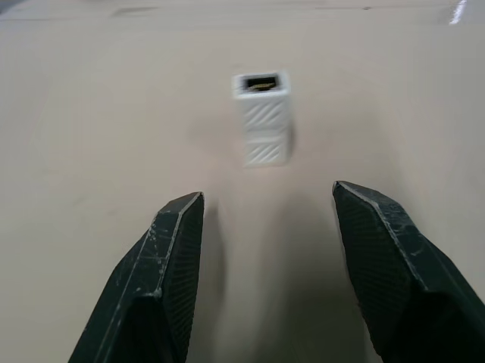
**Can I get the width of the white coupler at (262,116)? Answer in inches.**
0.7 inches

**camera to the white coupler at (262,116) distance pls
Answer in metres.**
0.108 metres

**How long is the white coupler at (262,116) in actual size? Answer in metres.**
0.035 metres

